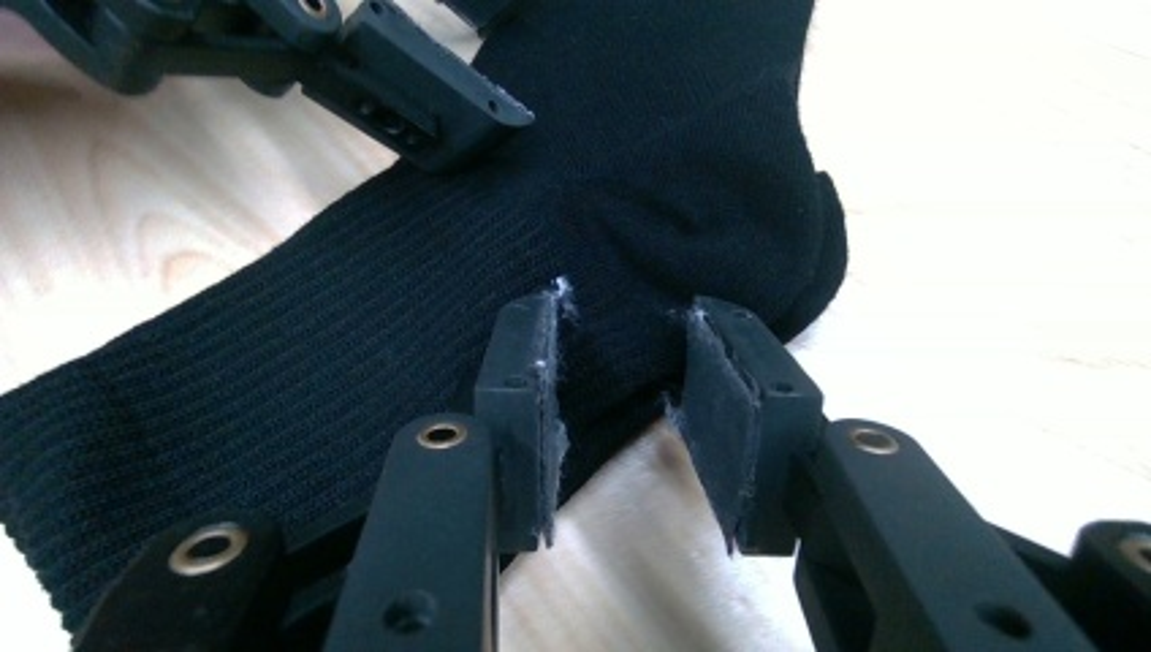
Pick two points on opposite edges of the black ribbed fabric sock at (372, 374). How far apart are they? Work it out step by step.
Actual size: about 17.4 cm
Edge pixels: (54, 600), (797, 74)
Size in the image = sqrt((797 - 54)^2 + (600 - 74)^2) = 910 px
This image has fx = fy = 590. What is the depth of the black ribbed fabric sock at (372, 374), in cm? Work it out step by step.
Depth = focal length * actual size / size in the image = 590 * 17.4 / 910 = 11.3 cm
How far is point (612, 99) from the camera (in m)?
0.138
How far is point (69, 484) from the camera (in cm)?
9.0
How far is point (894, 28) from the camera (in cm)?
15.9
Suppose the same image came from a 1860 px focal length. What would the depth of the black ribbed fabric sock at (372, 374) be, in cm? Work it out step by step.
Depth = focal length * actual size / size in the image = 1860 * 17.4 / 910 = 35.6 cm
